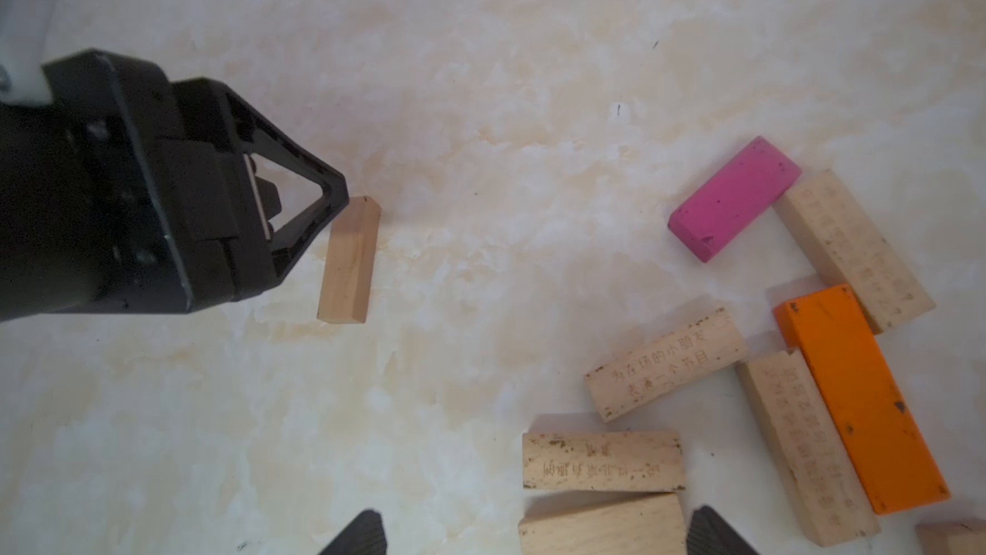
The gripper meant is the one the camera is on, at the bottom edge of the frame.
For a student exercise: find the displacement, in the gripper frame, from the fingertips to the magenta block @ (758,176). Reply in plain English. Roughly 11.6 cm to the right, 6.3 cm up and 14.0 cm forward.
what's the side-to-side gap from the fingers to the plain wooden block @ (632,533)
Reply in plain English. It's 4.5 cm to the right.
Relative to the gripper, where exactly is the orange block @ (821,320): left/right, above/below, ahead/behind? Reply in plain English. It needs 13.3 cm to the right, 1.0 cm up and 9.2 cm forward.
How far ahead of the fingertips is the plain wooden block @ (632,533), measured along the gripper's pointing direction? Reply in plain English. The plain wooden block @ (632,533) is 4.8 cm ahead.
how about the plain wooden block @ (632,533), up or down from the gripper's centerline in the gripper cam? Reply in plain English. The gripper should go down.
